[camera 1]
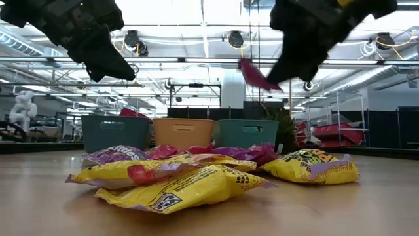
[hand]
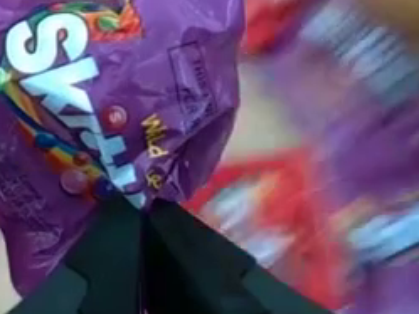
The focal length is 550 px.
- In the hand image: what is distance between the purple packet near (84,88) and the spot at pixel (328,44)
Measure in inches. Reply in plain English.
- About 7.4 in, straight-line.
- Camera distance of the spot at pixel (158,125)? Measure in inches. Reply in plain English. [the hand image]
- It's 3.9 in away.
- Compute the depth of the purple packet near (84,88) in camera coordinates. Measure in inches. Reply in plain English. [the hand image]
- Looks like 3.7 in.
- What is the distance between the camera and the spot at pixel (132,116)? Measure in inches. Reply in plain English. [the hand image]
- It's about 3.8 in away.
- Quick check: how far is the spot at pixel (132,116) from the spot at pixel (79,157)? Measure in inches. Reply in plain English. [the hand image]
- 0.5 in or so.
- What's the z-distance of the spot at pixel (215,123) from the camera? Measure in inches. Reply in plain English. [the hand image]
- Around 4.2 in.
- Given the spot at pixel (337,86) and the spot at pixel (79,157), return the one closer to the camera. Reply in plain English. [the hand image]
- The spot at pixel (79,157) is the nearer one.
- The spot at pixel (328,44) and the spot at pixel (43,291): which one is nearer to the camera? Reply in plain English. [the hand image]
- Pretty sure it's the spot at pixel (43,291).
